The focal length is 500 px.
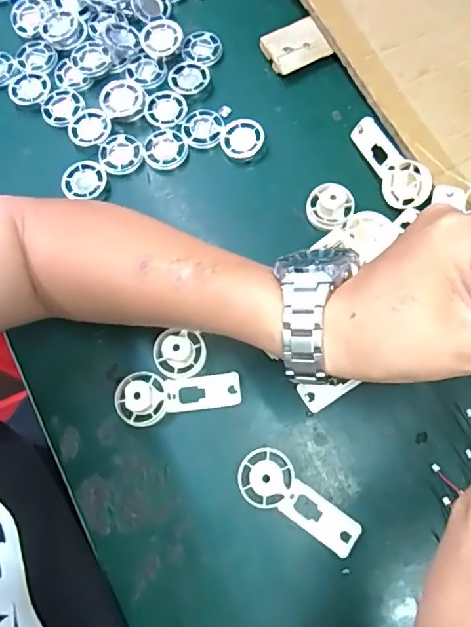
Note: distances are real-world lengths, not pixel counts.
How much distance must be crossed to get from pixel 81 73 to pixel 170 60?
0.086 meters

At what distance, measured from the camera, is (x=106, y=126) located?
1.505 ft

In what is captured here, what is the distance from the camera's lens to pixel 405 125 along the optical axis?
0.438m

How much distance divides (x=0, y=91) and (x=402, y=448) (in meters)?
0.492

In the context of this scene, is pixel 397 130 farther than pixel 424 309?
Yes

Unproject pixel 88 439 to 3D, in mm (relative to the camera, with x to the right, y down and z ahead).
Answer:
(-113, 96, 400)

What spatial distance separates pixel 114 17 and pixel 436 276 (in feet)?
1.460

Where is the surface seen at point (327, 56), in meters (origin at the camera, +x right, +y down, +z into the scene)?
(0.089, -0.249, 0.470)

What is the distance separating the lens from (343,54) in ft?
1.486

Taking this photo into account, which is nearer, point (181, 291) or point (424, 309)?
point (424, 309)

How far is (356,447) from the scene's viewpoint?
38.0cm

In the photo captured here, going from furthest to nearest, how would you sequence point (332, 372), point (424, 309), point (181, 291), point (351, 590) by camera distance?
point (351, 590) > point (181, 291) > point (332, 372) > point (424, 309)

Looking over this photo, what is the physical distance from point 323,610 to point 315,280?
0.234 m

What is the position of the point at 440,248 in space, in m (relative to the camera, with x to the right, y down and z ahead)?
(0.091, -0.029, 0.218)

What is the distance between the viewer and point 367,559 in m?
0.355

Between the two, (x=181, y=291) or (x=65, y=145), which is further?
(x=65, y=145)

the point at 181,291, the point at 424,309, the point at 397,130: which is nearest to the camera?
the point at 424,309

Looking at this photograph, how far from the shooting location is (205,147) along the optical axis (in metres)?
0.455

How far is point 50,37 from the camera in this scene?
487 millimetres

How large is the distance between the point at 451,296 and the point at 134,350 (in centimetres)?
26.3

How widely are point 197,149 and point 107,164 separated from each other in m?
0.082

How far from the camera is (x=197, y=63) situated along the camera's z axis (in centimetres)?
47.7

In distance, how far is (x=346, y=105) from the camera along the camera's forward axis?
1.506ft
